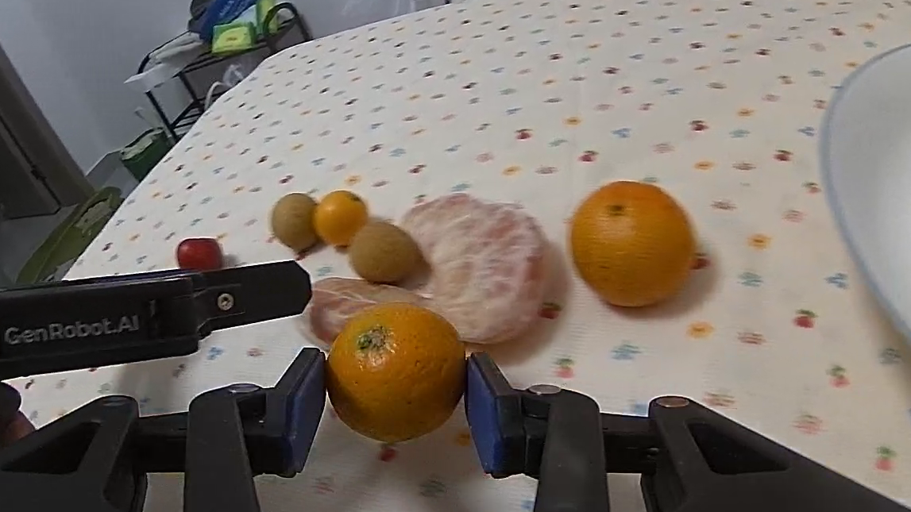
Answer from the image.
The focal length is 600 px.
How much jaw opening does the orange near x=396, y=361 require? No need to be exact. Say it as you would aloud.
Three centimetres
How far away from the viewer does the orange near x=396, y=361 sit? No need to be exact. Say it as you would aloud.
Twelve centimetres
Tell me how wide the kiwi near x=383, y=253 is. No need to be exact. Say it as you would aloud.
Three centimetres
